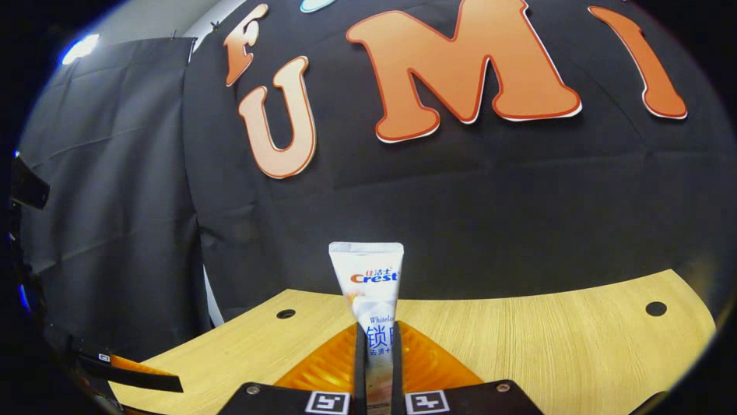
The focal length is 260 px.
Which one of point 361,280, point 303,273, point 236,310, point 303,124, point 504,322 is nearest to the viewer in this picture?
point 361,280

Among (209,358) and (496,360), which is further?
(209,358)

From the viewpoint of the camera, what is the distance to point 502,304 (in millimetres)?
405

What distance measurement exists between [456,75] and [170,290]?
1.103 m

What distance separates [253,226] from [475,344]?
0.679m

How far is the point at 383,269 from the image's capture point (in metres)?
0.141

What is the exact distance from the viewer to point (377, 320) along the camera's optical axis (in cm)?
12.8

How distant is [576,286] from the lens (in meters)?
0.344

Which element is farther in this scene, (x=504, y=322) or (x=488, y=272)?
(x=488, y=272)

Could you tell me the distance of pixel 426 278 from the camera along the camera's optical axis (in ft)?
1.630

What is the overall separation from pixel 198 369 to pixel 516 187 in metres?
0.717

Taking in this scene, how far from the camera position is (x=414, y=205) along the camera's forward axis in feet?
1.524

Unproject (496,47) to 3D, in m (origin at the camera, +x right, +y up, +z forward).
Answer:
(0.205, 0.303, 0.288)

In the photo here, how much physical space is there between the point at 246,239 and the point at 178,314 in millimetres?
492

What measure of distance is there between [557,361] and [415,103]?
1.695 ft

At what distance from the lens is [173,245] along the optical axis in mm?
692

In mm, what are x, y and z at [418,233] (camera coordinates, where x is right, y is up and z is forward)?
(97, -56, 478)

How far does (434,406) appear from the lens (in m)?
0.054

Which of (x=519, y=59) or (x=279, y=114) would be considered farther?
(x=279, y=114)

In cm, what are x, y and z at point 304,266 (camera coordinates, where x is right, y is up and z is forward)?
(-17.7, -18.3, 65.7)

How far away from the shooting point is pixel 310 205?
58.3cm

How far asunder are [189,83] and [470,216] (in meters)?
1.149

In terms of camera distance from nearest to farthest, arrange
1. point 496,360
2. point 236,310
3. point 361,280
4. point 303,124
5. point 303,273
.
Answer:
point 361,280 → point 496,360 → point 303,124 → point 303,273 → point 236,310
